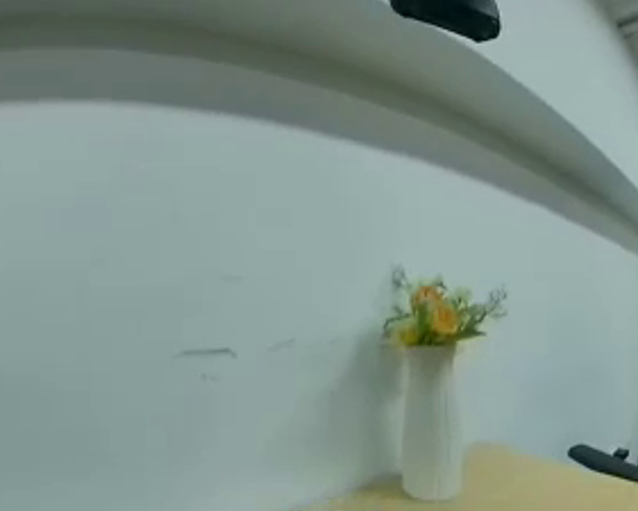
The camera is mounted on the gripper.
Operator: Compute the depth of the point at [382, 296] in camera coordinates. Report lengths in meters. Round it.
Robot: 0.58
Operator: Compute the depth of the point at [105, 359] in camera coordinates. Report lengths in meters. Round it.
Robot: 0.37
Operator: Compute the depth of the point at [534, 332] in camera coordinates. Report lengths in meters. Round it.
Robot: 0.81
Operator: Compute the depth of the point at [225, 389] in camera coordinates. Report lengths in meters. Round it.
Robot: 0.43
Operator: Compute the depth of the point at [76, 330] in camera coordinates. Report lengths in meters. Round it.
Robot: 0.36
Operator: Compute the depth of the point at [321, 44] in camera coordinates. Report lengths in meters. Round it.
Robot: 0.60
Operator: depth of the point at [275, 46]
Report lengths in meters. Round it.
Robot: 0.59
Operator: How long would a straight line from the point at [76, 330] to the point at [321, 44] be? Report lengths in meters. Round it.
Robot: 0.59
